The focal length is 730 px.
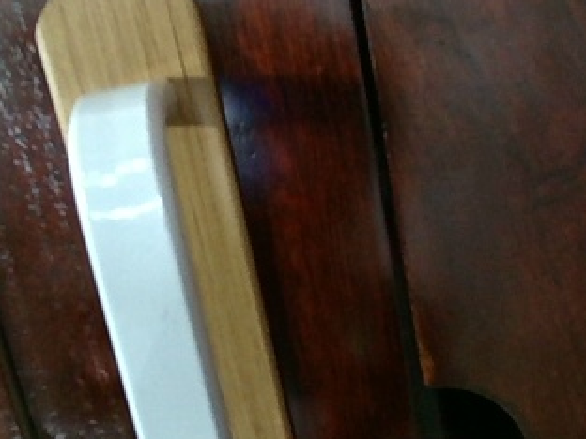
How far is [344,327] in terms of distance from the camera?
0.479 ft

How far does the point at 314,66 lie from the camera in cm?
13.6

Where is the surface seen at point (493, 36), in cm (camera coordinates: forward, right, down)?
(13.5, 3.6, -3.3)

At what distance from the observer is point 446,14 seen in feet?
0.440

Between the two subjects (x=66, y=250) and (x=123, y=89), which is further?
(x=66, y=250)

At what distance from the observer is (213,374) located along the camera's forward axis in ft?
0.382

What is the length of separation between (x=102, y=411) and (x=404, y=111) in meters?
0.087

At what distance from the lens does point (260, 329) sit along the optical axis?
0.142 m

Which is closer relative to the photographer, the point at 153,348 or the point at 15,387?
the point at 153,348

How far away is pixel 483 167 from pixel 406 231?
0.062ft

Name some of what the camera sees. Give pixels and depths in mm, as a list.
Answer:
- white bar handle (175, 424): 116 mm
- pale wood strip (230, 291): 141 mm

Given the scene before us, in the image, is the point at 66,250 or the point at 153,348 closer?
the point at 153,348

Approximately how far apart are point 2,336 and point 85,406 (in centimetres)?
2.2

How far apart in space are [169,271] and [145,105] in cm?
2.6

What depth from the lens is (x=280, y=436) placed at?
146 millimetres

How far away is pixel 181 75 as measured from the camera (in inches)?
5.27

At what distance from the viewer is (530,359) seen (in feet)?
0.484

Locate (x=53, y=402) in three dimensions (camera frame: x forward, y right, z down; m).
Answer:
(0.152, -0.051, 0.039)
